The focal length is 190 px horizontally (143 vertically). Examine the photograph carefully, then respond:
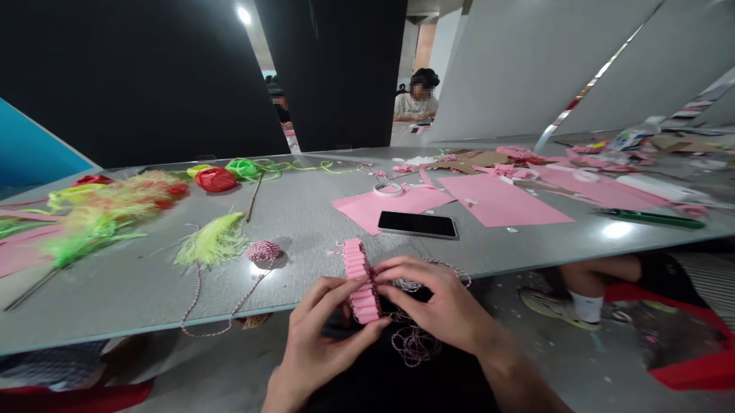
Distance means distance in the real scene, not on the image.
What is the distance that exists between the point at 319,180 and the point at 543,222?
64.4 cm

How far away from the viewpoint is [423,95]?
168.0cm

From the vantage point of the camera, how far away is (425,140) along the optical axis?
3.895 feet

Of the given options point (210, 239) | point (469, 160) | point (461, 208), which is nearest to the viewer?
point (210, 239)

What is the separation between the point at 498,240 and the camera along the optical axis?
40.3 cm

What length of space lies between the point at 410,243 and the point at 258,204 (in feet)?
1.452

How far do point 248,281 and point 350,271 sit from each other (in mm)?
216

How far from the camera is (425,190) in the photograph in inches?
22.99

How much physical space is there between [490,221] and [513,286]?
111.2 cm

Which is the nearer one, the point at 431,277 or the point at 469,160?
the point at 431,277

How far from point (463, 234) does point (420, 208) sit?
0.128 metres

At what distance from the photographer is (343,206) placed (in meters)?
0.501

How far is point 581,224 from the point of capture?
45.6 centimetres

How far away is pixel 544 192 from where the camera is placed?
58.9cm

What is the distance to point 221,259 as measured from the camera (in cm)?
35.1

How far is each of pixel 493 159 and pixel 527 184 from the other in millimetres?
210

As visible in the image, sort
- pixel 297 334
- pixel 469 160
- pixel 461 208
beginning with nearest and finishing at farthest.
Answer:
1. pixel 297 334
2. pixel 461 208
3. pixel 469 160

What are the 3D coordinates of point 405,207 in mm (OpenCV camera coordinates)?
(100, 4, 494)

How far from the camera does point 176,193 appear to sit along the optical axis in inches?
22.24

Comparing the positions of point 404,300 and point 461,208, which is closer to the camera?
point 404,300

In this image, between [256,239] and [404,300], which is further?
[256,239]

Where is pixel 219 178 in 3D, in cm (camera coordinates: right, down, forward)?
(-48.2, -12.2, 57.8)

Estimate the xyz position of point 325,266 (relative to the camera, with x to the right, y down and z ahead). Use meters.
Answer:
(-0.077, 0.149, 0.339)
